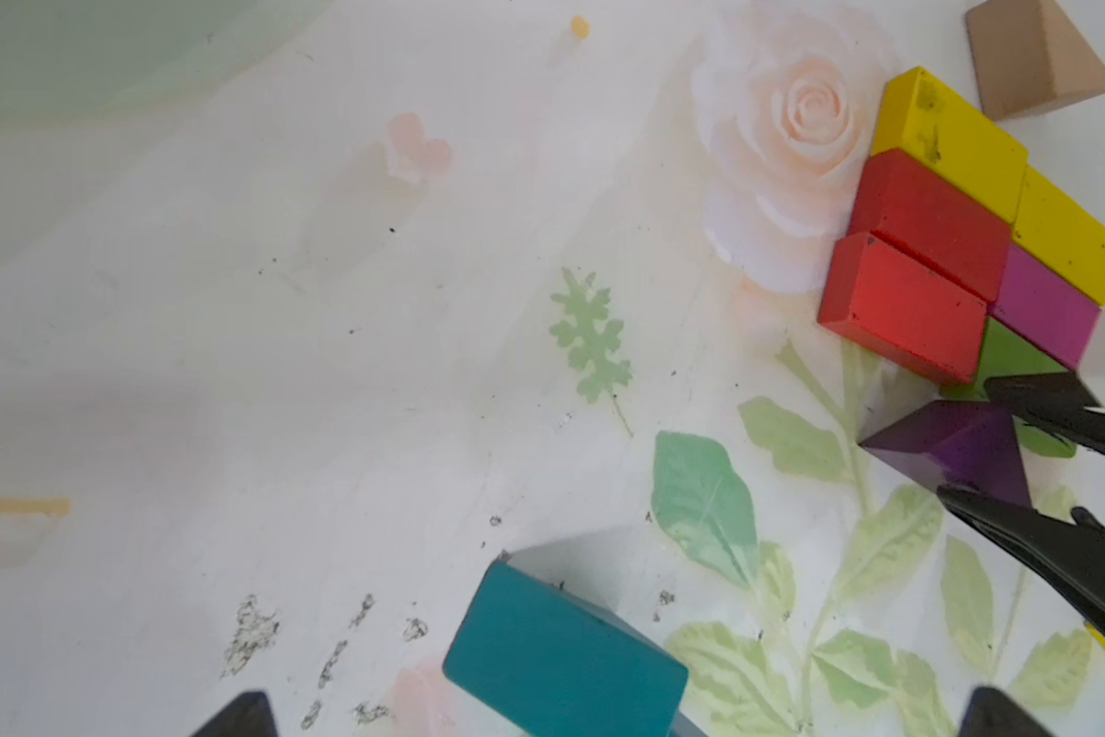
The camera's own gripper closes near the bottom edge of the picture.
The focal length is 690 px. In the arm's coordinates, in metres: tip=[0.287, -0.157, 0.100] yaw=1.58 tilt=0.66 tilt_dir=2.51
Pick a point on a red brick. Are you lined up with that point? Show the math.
Red brick: pixel (891, 302)
Where the gripper would land if it went straight down: (478, 566)
Gap right in the image: about 0.135 m
Gap up in the image: about 0.068 m
Image right, in the arm's axes = (cos(yaw), sin(yaw)) = (cos(1.58), sin(1.58)) = (-0.009, 1.000)
Image up, in the arm's axes = (-sin(yaw), cos(yaw)) = (-1.000, -0.009)
Move = gap right * image right + gap up * image up = 0.135 * (-0.009, 1.000) + 0.068 * (-1.000, -0.009) = (-0.069, 0.134) m
Goal = tip + move = (0.287, -0.157) + (-0.069, 0.134) = (0.218, -0.023) m
Distance to move = sqrt((-0.069)^2 + 0.134^2) = 0.151 m
Lined up (within 0.02 m)? 0.151 >= 0.02, so no
